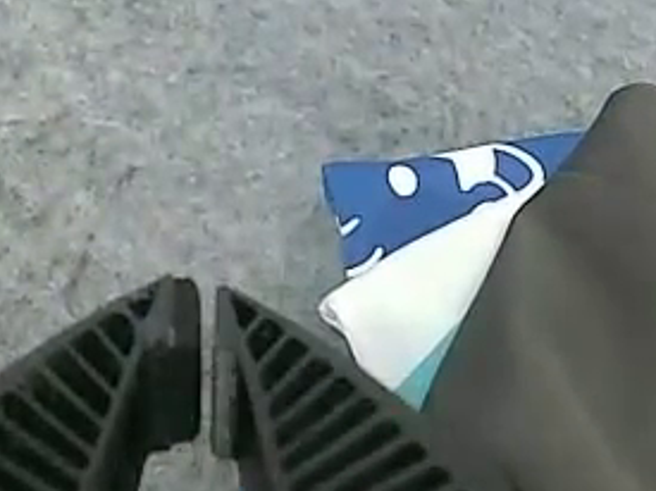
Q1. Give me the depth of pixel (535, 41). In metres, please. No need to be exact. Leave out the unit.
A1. 0.44

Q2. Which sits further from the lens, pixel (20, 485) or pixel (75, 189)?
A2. pixel (75, 189)

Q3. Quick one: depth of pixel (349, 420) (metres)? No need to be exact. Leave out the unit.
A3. 0.11

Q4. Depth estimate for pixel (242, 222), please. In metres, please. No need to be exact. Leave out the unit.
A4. 0.34

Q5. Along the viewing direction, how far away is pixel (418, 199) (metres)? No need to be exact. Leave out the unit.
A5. 0.34

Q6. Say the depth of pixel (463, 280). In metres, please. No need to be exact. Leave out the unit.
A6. 0.30

